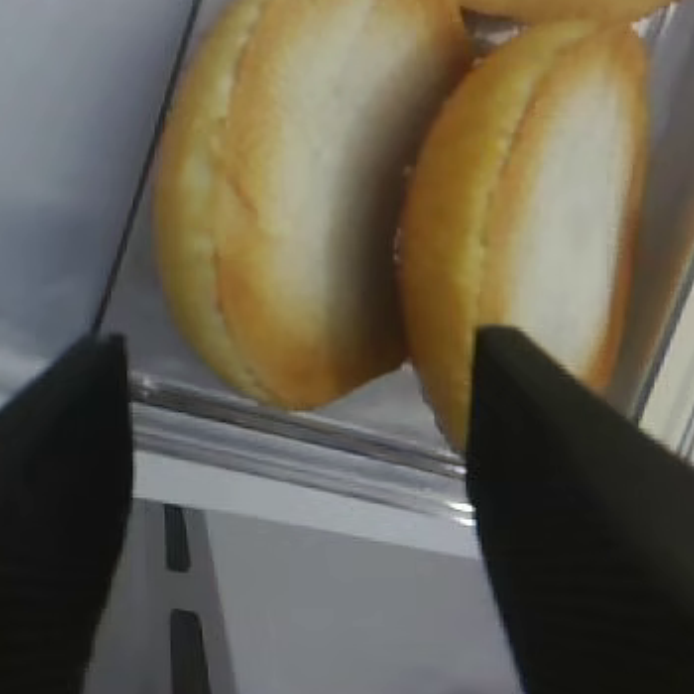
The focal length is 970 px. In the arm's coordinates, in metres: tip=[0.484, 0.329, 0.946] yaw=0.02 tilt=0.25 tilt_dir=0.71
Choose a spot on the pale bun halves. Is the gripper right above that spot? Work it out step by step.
Pale bun halves: at (310, 189)
Going straight down, the gripper lands at: (243, 326)
Offset right in the picture ≈ 0.014 m
Offset up in the picture ≈ 0.021 m
Picture right, in the arm's axes = (cos(yaw), sin(yaw)) = (cos(0.02), sin(0.02)) = (1.000, 0.020)
Picture up, in the arm's axes = (-sin(yaw), cos(yaw)) = (-0.020, 1.000)
Move = offset right × picture right + offset up × picture up = 0.014 × (1.000, 0.020) + 0.021 × (-0.020, 1.000) = (0.014, 0.021) m
Goal = tip + move = (0.484, 0.329) + (0.014, 0.021) = (0.498, 0.350) m
Length of the move = √(0.014² + 0.021²) = 0.025 m
Lined up (within 0.02 m)? 0.025 ≥ 0.02, so no
